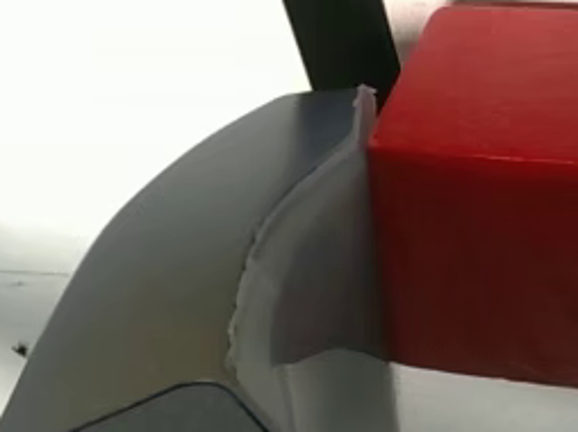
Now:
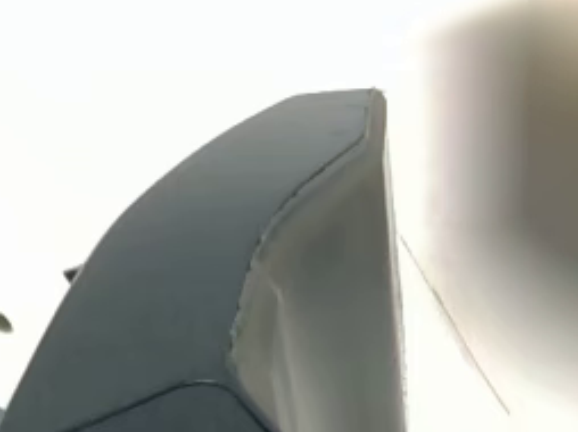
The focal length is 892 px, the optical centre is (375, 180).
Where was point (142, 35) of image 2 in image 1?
out of view
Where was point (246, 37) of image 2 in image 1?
out of view
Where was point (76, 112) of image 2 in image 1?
out of view
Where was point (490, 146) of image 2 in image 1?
out of view
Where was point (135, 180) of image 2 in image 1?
out of view
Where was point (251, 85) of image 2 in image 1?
out of view
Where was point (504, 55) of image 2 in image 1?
out of view
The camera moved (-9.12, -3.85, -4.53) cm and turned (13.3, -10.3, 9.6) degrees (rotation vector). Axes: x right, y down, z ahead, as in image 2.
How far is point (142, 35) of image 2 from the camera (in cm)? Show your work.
Same point in image 1: out of view, so can't triangulate
Depth by eye ≈ 21.2 cm
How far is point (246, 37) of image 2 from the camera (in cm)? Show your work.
Same point in image 1: out of view, so can't triangulate
Depth by eye ≈ 20.3 cm
